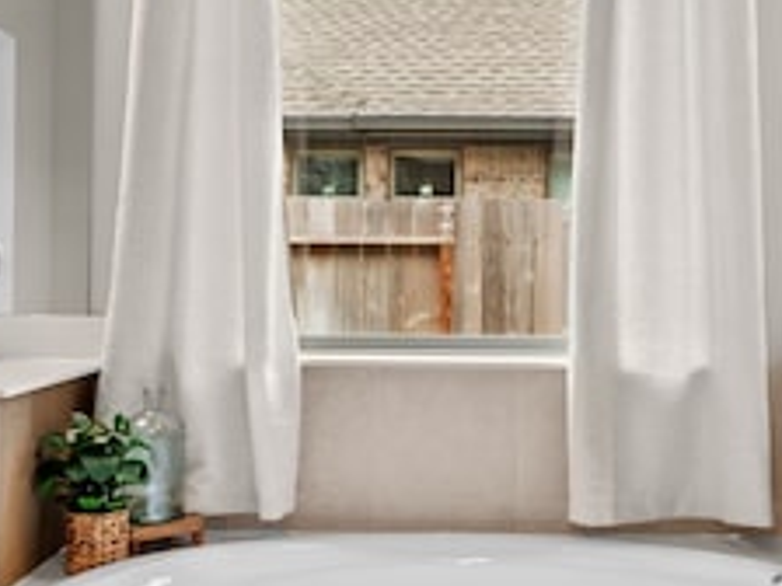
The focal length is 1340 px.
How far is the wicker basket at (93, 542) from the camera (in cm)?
257.4
